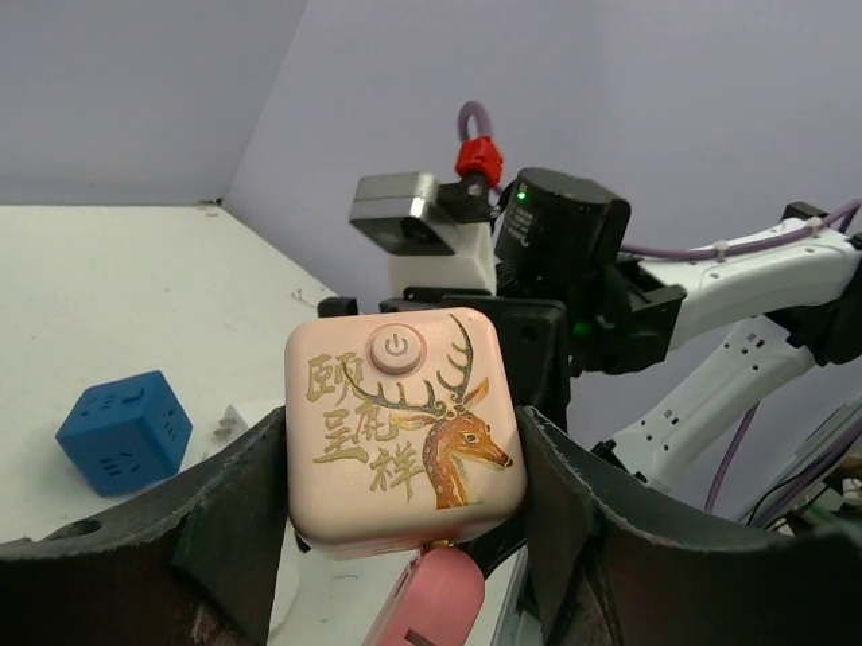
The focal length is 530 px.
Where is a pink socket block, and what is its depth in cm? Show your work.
Pixel: (406, 460)
Edges: (393, 314), (412, 547)
Apparent span = √((412 − 393)² + (547 − 314)²) = 234 px
True span ≈ 5.9 cm
Depth = focal length × true span ÷ apparent span = 530 × 5.9 ÷ 234 = 13.4 cm
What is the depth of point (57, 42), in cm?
57.8
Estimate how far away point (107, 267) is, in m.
0.605
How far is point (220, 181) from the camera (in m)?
0.946
